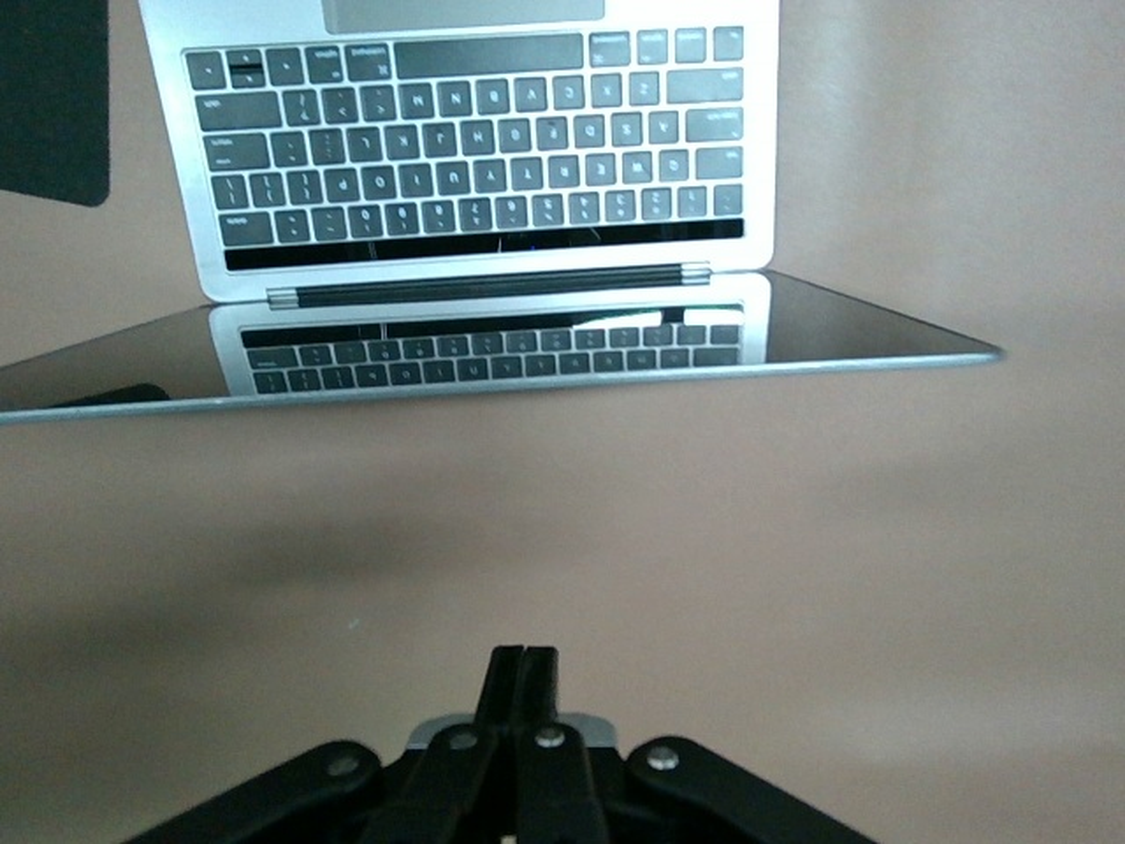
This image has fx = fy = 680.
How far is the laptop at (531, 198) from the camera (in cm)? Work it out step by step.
True size ~ 30.3 cm
Endpoints: (183, 198), (774, 198)
Size in pixels = 774 - 183 = 591 px
Distance = focal length * true size / size in pixels = 680 * 30.3 / 591 = 34.9 cm
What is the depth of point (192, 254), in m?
0.35
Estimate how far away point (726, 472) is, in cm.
40.4
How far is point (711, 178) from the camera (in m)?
0.35
